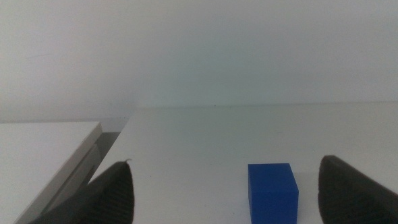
[INFO] the blue cube at [272, 192] up/down offset (gripper frame): 127 mm down
[INFO] left/right shift for the blue cube at [272, 192]: 55 mm right
[INFO] TCP to the blue cube at [272, 192] along tool axis: 162 mm
